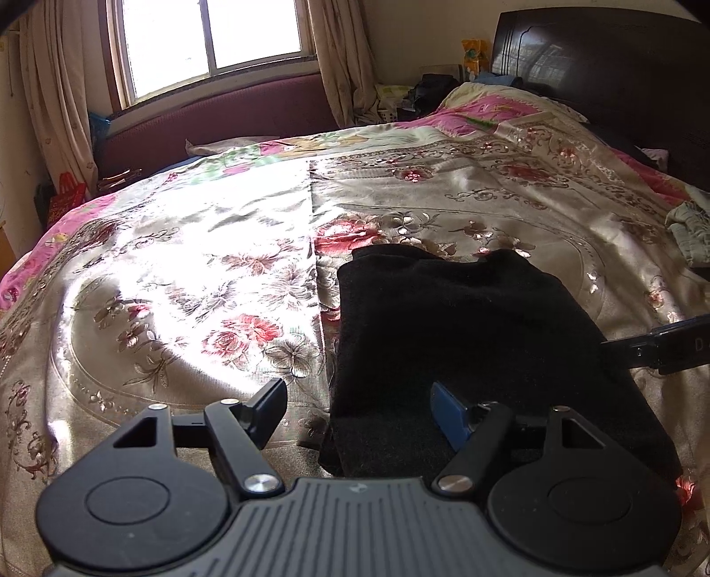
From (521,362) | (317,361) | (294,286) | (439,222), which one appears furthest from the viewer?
(439,222)

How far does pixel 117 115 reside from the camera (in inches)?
59.34

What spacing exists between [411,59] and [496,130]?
5.013ft

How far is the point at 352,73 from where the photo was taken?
1776 millimetres

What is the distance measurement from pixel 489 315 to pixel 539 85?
134.9cm

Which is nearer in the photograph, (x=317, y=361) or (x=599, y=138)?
(x=317, y=361)

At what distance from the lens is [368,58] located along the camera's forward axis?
171.5cm

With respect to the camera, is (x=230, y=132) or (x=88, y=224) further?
(x=230, y=132)

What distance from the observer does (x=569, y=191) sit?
1.739 ft

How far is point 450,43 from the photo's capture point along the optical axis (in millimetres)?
1463

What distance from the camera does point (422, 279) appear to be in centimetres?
22.1

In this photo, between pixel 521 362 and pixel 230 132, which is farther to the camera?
pixel 230 132

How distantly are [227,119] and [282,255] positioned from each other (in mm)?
1869

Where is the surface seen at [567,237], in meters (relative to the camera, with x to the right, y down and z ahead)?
(0.290, -0.097, 0.382)

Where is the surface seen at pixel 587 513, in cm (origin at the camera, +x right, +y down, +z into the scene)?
(4.4, 3.9, 4.2)

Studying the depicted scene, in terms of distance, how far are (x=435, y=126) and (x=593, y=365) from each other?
3.263 feet

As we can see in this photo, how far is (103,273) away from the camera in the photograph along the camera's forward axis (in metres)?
0.402

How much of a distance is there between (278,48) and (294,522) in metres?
2.577

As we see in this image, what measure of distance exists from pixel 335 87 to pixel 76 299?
2.021m

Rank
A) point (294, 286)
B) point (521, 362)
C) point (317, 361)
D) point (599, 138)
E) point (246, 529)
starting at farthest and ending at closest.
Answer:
point (599, 138)
point (294, 286)
point (317, 361)
point (521, 362)
point (246, 529)

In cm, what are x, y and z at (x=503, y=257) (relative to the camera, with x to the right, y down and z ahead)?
(12.9, -4.4, 27.0)

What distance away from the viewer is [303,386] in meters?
0.231

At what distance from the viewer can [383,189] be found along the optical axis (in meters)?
0.565
